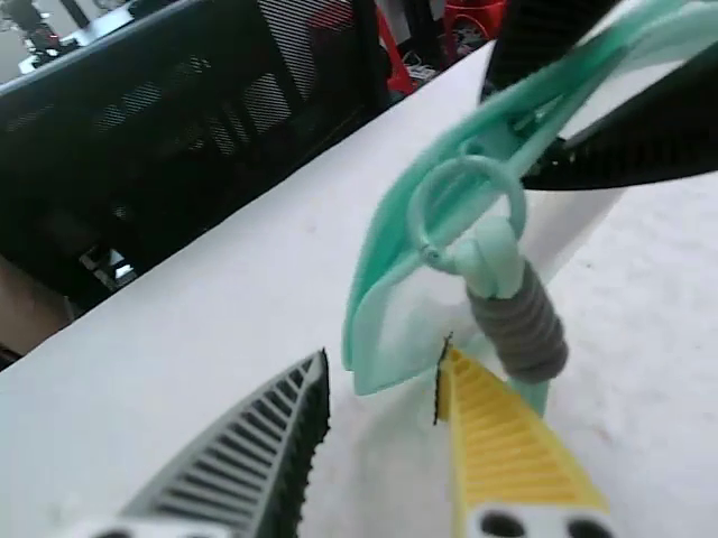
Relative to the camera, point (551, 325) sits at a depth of 4.8 inches.
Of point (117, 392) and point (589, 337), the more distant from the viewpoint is point (117, 392).
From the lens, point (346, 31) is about 24.5 inches away.
